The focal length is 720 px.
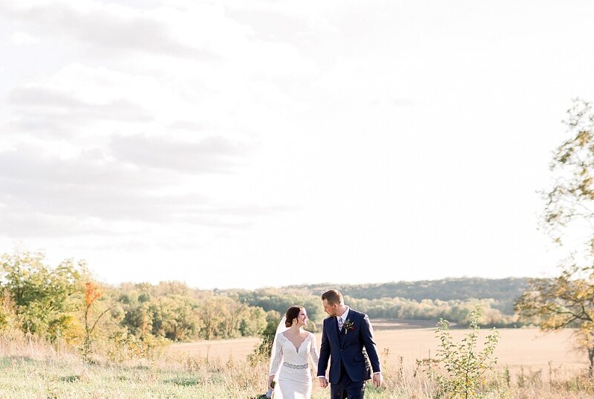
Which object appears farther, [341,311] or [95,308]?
[95,308]

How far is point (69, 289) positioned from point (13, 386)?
1017 inches

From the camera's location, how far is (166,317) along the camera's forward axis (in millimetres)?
51599

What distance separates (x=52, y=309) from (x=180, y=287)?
26113 mm

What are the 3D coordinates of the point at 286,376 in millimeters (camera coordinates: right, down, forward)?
(-148, 2625, 10429)

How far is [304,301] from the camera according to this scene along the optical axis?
35639 millimetres

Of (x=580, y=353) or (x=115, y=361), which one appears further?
(x=580, y=353)

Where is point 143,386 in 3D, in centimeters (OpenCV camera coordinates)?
(-315, 386, 1462)

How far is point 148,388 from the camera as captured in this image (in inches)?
573

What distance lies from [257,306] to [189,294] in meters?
10.5

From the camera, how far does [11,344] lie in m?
20.8

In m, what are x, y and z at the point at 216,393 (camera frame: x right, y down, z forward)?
(-1.59, 3.81, 13.87)

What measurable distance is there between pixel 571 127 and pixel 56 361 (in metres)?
16.9

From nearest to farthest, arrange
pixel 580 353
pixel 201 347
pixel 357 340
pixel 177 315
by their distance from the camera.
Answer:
pixel 357 340 < pixel 580 353 < pixel 201 347 < pixel 177 315

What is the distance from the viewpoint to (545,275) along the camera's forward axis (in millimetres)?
23252

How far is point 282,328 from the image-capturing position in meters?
10.7

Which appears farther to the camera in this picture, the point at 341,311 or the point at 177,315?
the point at 177,315

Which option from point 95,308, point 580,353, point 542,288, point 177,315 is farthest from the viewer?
point 177,315

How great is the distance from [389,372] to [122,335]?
862 cm

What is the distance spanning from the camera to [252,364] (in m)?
19.5

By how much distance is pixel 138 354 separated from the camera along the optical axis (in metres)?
21.9

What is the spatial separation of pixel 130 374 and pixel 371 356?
9.54 meters

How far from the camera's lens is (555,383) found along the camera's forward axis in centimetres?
2143
